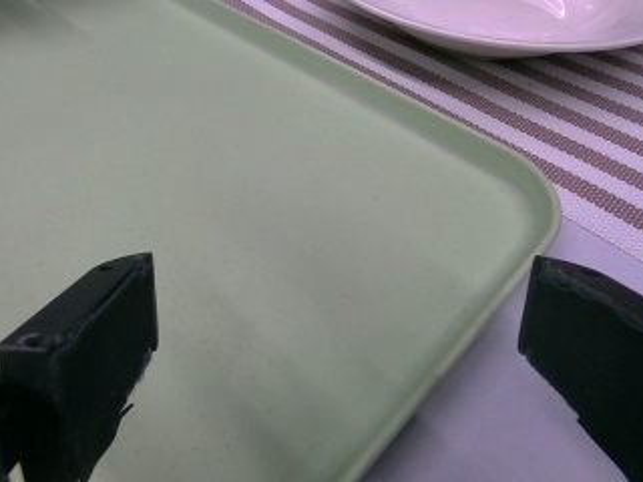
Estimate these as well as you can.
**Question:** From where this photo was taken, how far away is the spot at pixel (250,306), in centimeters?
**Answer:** I'd estimate 14.4 centimeters.

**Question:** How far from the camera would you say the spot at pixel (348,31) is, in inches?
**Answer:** Roughly 10.4 inches from the viewpoint.

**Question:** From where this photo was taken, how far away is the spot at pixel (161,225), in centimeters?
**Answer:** Somewhere near 16.3 centimeters.

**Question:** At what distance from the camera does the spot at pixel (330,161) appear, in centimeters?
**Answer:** The spot at pixel (330,161) sits about 18.8 centimeters away.

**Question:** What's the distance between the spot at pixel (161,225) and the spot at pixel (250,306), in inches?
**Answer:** That's roughly 2.0 inches.

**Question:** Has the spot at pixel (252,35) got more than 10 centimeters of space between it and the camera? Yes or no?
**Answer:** yes

